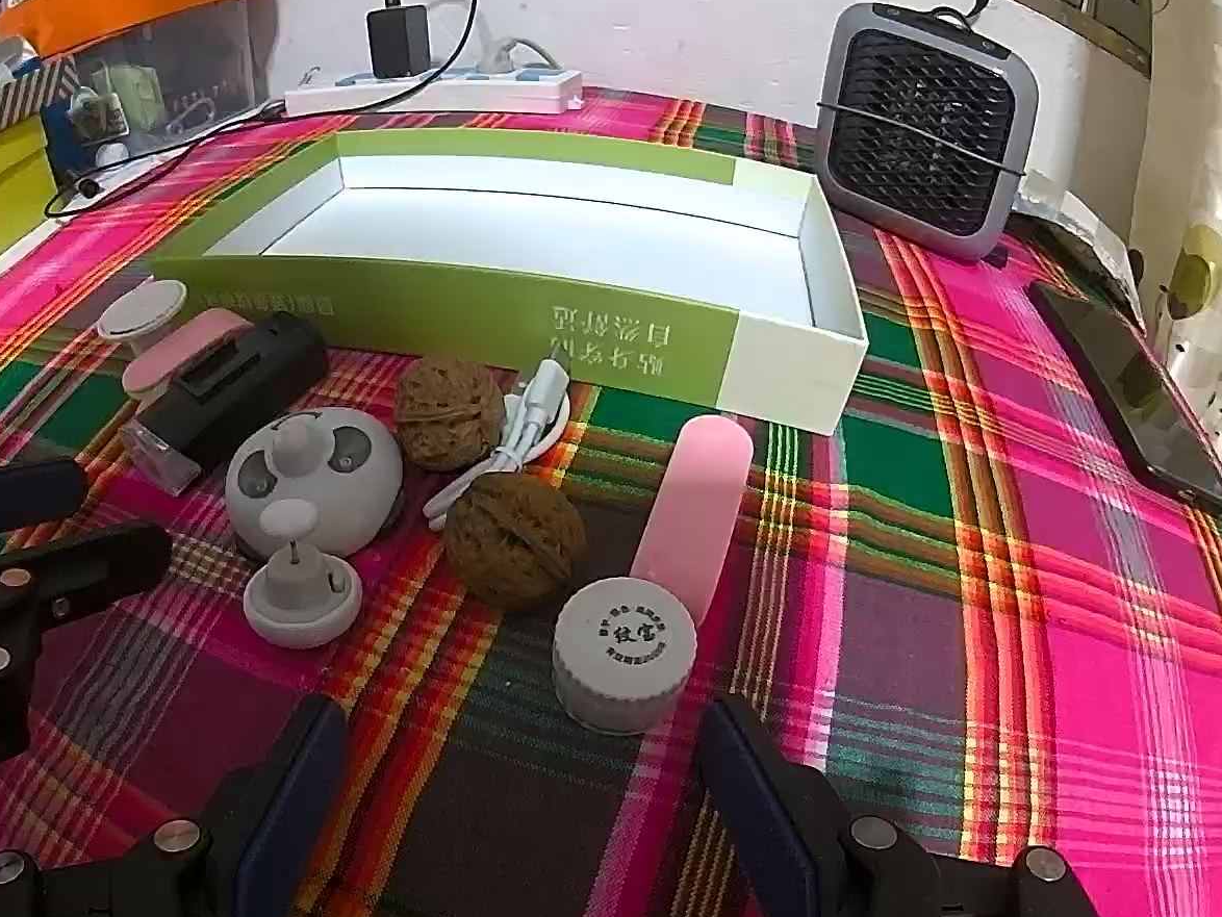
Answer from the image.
### Suppose the grey dome is moved to where the grey ribbed cap near [625, 653] now sits. Which way does it go in the image, right or left?
Right.

### If this photo were flipped top-to-bottom, on which side would the grey dome appear, right or left?
Left.

